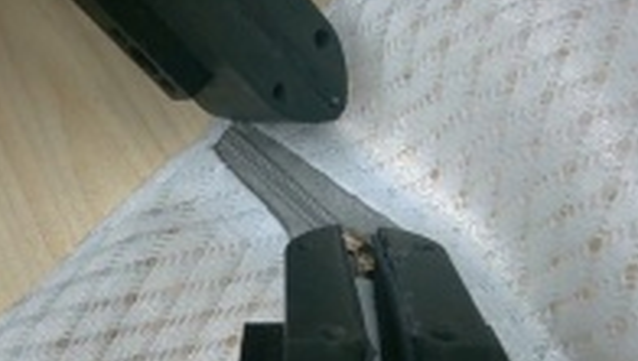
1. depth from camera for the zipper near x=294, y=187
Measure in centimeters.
11.8
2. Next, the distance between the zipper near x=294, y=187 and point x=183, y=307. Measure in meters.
0.030
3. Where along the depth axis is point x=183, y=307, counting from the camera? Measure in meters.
0.125
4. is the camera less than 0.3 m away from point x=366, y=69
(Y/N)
Y
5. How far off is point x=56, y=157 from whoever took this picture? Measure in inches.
5.7
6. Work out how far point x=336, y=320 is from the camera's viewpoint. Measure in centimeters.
7.3
